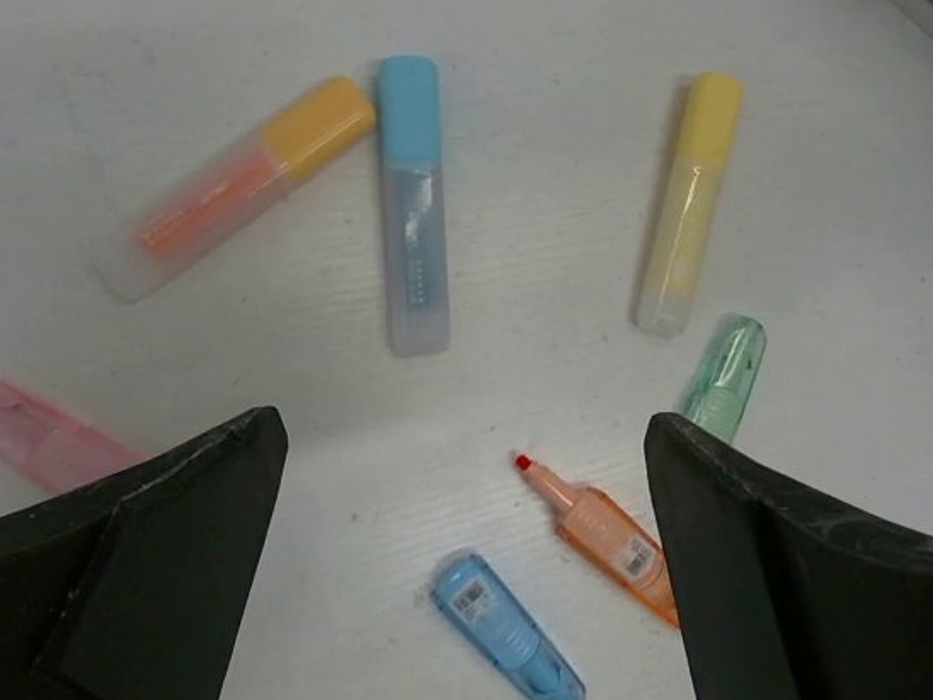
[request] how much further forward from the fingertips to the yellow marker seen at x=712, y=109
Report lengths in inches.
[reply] Roughly 7.4 inches ahead of the tips.
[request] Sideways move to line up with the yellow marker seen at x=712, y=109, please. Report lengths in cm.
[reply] Best guess: 10.5 centimeters right.
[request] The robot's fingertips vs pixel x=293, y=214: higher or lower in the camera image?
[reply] The robot's fingertips are lower in the camera image.
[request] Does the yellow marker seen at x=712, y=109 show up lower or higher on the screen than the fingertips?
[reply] The yellow marker seen at x=712, y=109 is higher in the picture.
